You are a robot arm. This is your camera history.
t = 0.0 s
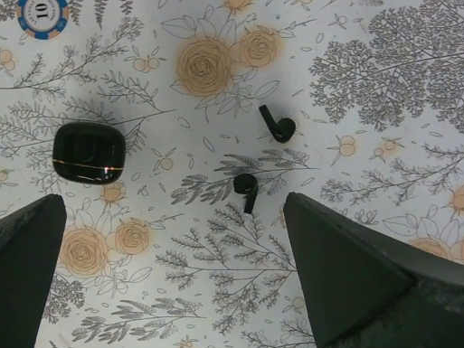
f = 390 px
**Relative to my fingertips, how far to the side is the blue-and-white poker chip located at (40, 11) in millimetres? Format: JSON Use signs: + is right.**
{"right_mm": -102}

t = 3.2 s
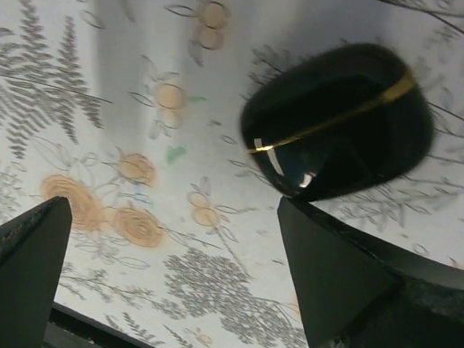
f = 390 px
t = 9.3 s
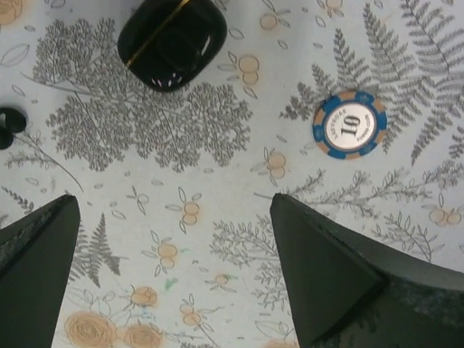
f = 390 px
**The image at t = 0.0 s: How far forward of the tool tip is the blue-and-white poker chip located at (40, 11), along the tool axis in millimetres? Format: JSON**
{"answer_mm": 190}

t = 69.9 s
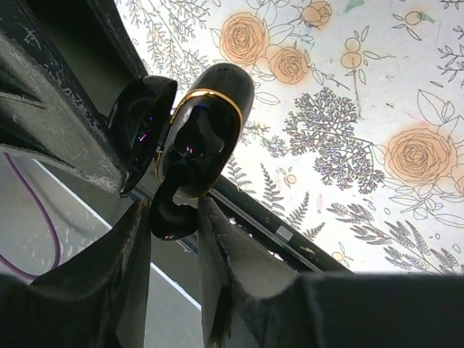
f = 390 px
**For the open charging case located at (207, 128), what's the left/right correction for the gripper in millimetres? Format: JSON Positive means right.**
{"right_mm": 11}

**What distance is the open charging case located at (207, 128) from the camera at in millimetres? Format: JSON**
{"answer_mm": 124}

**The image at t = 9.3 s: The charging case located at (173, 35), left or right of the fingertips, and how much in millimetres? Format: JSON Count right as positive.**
{"right_mm": -1}

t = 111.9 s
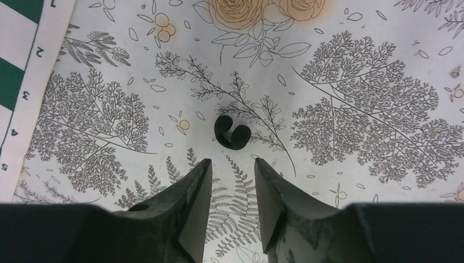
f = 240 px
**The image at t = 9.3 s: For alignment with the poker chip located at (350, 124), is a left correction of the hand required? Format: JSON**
{"answer": false}

